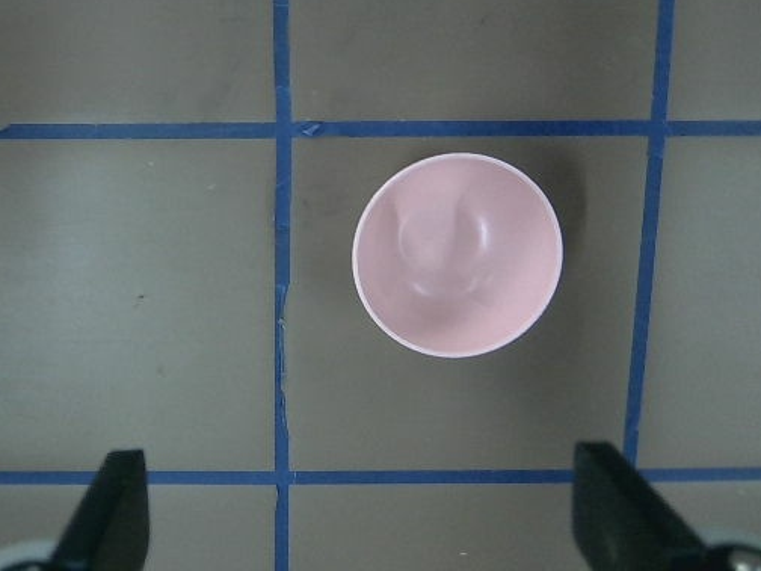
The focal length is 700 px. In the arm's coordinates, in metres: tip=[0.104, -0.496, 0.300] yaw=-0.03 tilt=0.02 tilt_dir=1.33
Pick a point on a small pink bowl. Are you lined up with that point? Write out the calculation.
Small pink bowl: pixel (456, 257)
Spot straight below the gripper: (324, 260)
Gap right in the picture ~ 0.084 m
Gap up in the picture ~ 0.002 m
Picture right, in the arm's axes = (cos(yaw), sin(yaw)) = (cos(-0.03), sin(-0.03)) = (1.000, -0.030)
Picture up, in the arm's axes = (-sin(yaw), cos(yaw)) = (0.030, 1.000)
Move = gap right * picture right + gap up * picture up = 0.084 * (1.000, -0.030) + 0.002 * (0.030, 1.000) = (0.084, -0.001) m
New position = tip + move = (0.104, -0.496) + (0.084, -0.001) = (0.188, -0.497) m
Length of the move = sqrt(0.084**2 + (-0.001)**2) = 0.084 m
Lined up (within 0.02 m)? 0.084 >= 0.02, so no
